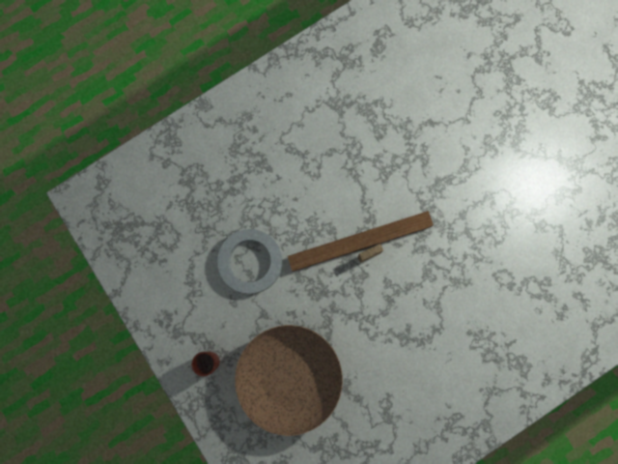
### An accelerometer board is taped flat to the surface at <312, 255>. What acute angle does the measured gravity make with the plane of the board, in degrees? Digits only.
90

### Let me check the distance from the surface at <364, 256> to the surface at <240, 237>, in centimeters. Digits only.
22.2

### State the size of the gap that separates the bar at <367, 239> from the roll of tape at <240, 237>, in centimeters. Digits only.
1.0

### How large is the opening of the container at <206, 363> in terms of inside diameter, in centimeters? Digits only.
3.5

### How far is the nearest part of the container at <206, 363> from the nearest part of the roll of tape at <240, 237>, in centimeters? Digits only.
11.3

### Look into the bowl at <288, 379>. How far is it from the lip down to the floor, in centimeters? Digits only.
4.8

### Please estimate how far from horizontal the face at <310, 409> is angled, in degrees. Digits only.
30

